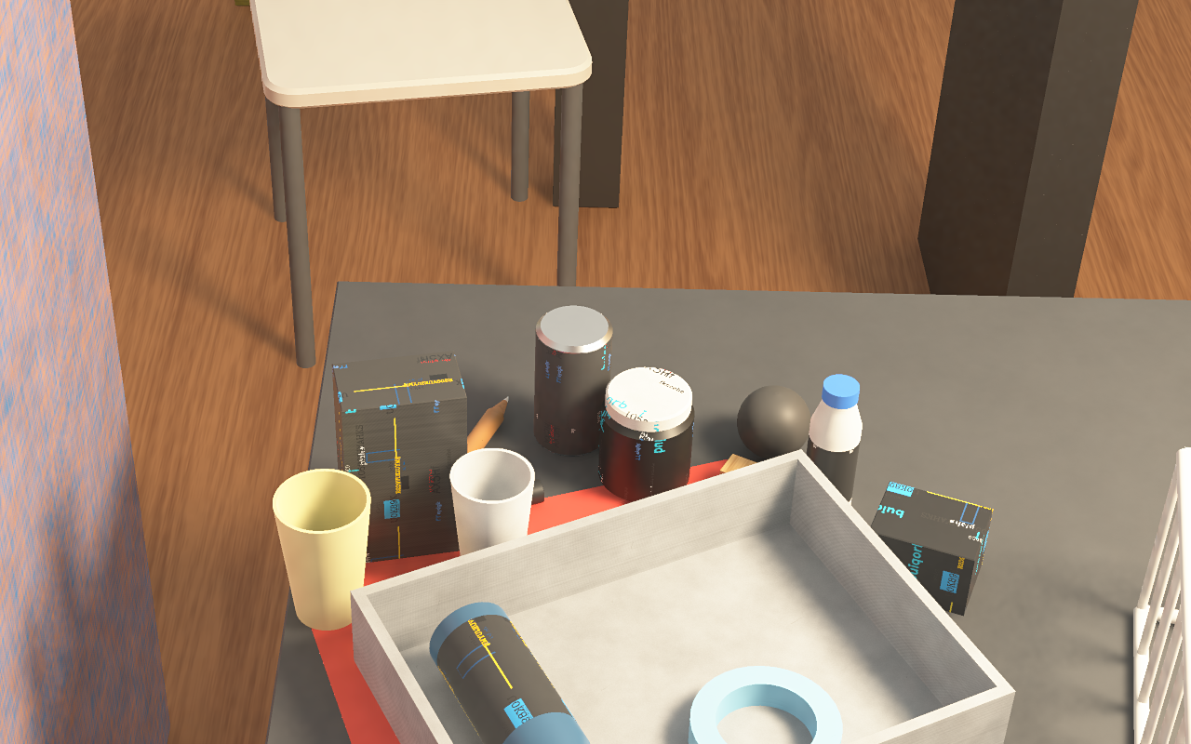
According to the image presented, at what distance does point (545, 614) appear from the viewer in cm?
164.2

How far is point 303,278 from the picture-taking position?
9.349 feet

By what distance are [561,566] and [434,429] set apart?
0.150 metres

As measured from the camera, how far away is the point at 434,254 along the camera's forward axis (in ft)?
10.436

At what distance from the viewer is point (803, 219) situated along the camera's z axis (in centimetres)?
329.1

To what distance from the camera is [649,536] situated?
1.662 m

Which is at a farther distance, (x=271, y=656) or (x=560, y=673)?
(x=271, y=656)

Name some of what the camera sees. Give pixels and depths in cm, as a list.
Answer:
- cup [490,498]: 165.5 cm
- can [570,378]: 174.2 cm

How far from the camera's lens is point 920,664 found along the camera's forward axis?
159.3cm

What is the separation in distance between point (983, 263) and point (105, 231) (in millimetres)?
1361

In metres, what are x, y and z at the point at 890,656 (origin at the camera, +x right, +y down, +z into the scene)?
(0.233, 0.224, 1.618)

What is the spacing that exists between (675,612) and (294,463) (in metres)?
1.229

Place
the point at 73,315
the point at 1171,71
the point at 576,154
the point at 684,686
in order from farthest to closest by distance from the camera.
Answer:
the point at 1171,71 > the point at 576,154 > the point at 73,315 > the point at 684,686

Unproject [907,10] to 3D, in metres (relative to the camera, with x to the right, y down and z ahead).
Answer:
(0.588, -0.681, 3.863)

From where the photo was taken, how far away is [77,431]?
1886mm

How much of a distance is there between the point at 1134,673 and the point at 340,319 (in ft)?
2.628

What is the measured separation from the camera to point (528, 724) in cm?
146.4

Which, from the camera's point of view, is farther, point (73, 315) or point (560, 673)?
point (73, 315)
